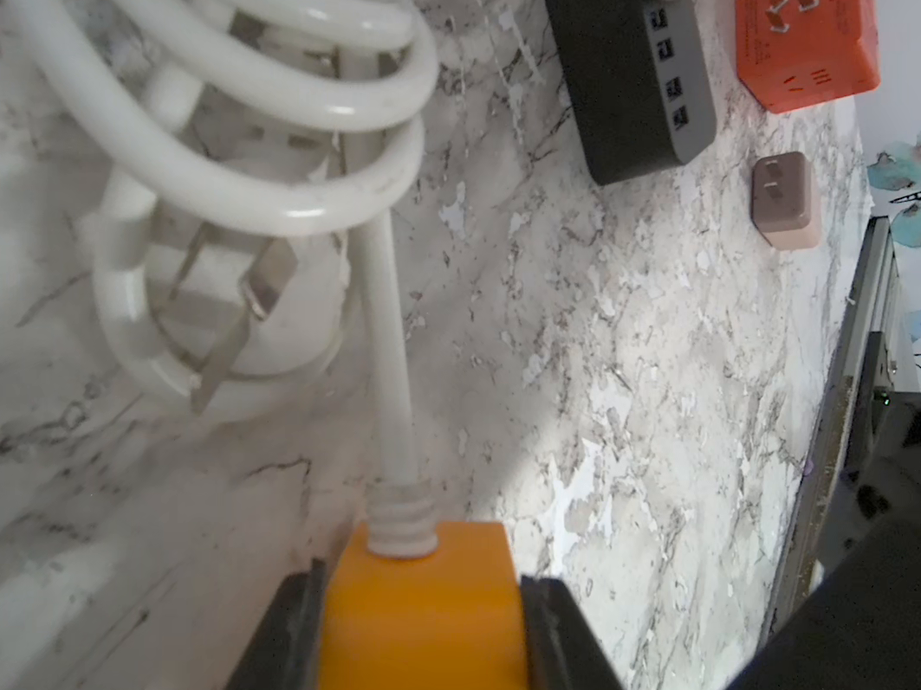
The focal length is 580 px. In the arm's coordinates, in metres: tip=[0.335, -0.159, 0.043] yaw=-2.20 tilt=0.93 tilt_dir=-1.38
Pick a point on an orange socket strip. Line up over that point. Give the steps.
Orange socket strip: pixel (422, 645)
Going straight down, the gripper lands at: (306, 558)
Error right in the image ≈ -0.013 m (measured in the arm's xy plane; from this camera angle, the point appears right of the landing spot)
Error up in the image ≈ 0.001 m
Image right, in the arm's axes = (cos(yaw), sin(yaw)) = (cos(-2.20), sin(-2.20)) = (-0.589, -0.808)
Image up, in the arm's axes = (-sin(yaw), cos(yaw)) = (0.808, -0.589)
Move = error right · image right + error up · image up = -0.013 · (-0.589, -0.808) + 0.001 · (0.808, -0.589) = (0.008, 0.010) m
Goal = tip + move = (0.335, -0.159) + (0.008, 0.010) = (0.343, -0.149) m
Distance to move = √(0.008² + 0.010²) = 0.013 m
Lined up already (within 0.02 m)? 0.013 < 0.02, so yes
